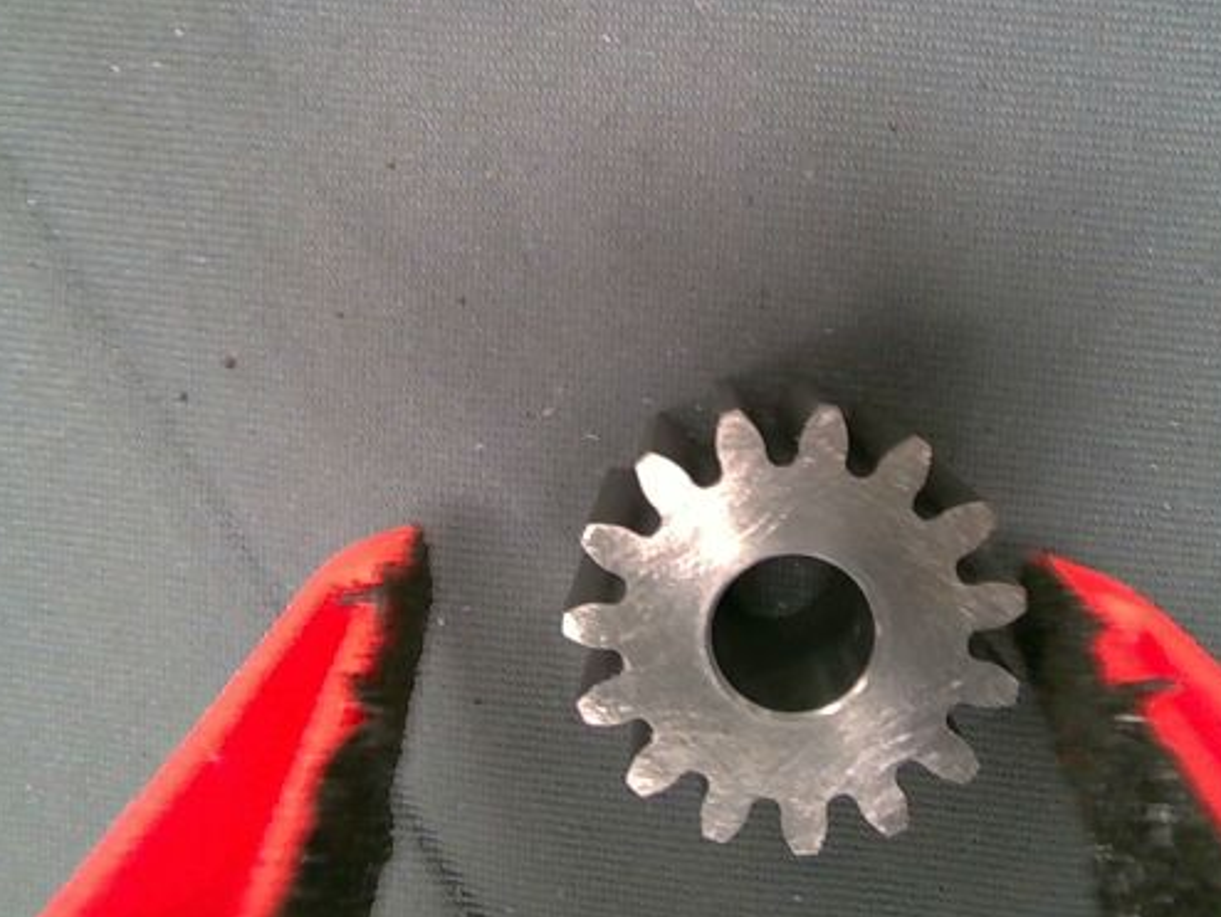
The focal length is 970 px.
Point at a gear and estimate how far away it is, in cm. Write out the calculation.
Pixel: (809, 725)
Endpoints: (768, 796), (829, 405)
Apparent size = sqrt((829 - 768)**2 + (796 - 405)**2) = 396 px
True size ~ 3.5 cm
Distance from the camera = focal length * true size / apparent size = 970 * 3.5 / 396 = 8.6 cm
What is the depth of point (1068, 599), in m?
0.091
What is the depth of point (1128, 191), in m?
0.102
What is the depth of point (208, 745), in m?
0.066
